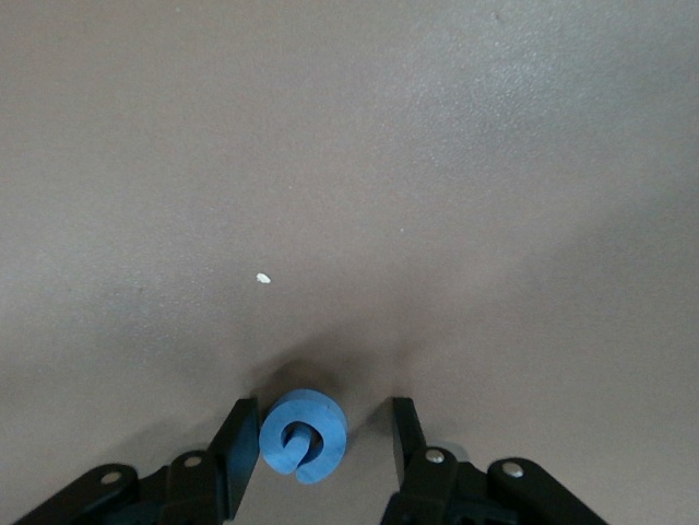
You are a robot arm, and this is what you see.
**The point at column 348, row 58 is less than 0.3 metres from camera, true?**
yes

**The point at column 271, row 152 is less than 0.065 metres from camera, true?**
no

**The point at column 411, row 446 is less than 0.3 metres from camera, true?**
yes

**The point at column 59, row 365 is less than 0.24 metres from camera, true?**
yes

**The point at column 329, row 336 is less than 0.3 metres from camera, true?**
yes

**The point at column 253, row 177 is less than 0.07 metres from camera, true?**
no

